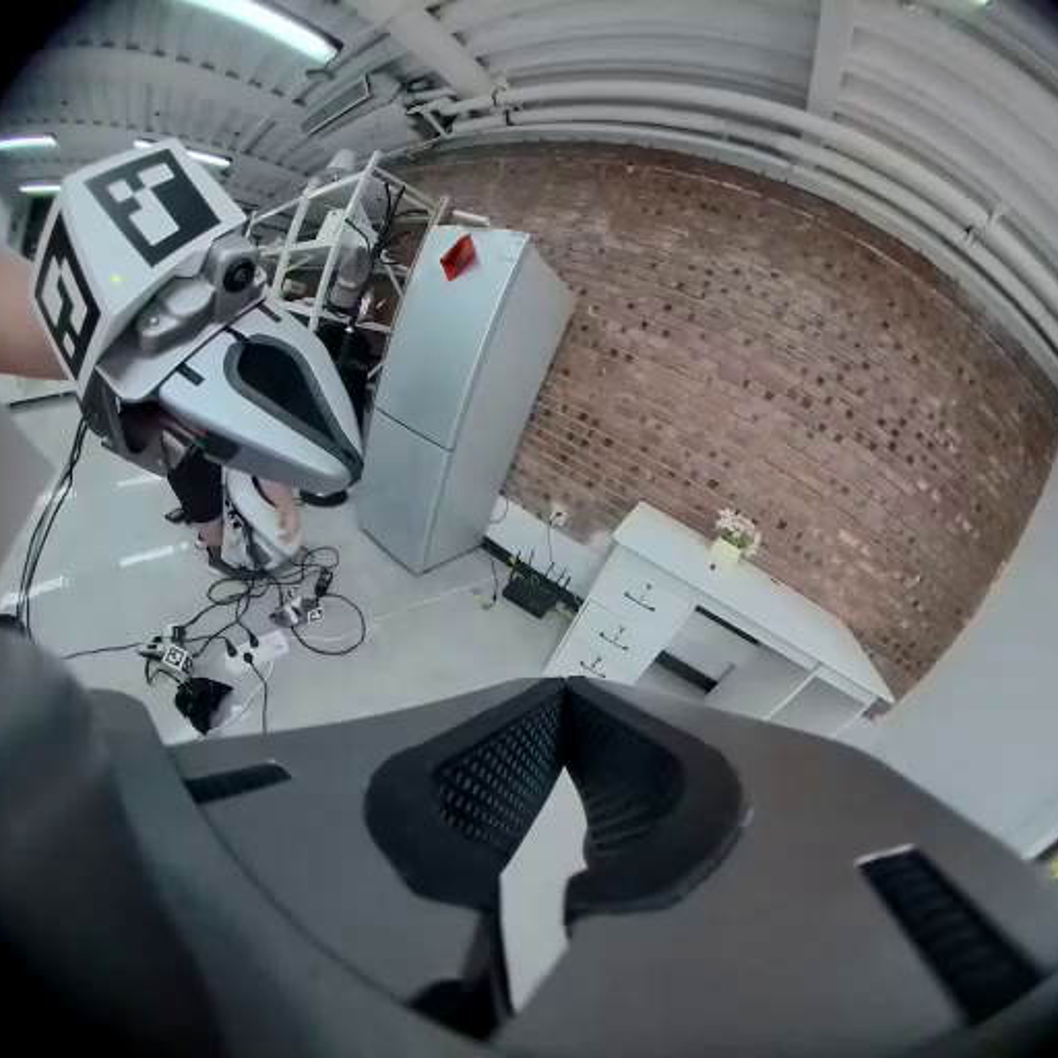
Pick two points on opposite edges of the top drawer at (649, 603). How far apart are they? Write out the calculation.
Real span: about 32.8 cm
Endpoints: (603, 569), (678, 624)
Span in the image = sqrt((678 - 603)^2 + (624 - 569)^2) = 93 px
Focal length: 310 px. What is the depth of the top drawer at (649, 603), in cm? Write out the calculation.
Distance = focal length * real span / span in the image = 310 * 32.8 / 93 = 109.3 cm
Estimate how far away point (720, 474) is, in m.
1.40
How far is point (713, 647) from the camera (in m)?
1.53
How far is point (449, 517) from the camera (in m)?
1.48
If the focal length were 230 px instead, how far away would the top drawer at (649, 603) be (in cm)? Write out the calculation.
Distance = focal length * real span / span in the image = 230 * 32.8 / 93 = 81.1 cm
